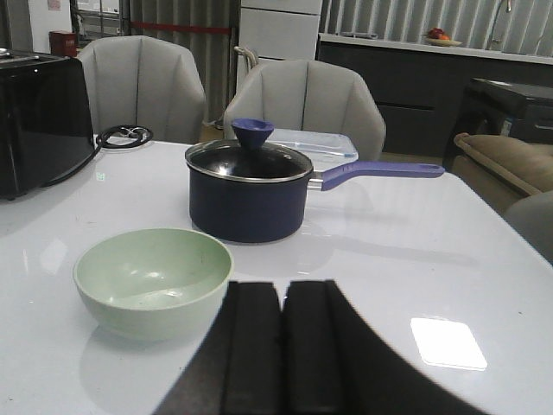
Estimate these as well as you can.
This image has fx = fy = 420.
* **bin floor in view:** No.
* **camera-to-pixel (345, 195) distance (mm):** 737
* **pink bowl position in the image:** Not in view.
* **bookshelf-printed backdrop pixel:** Not visible.
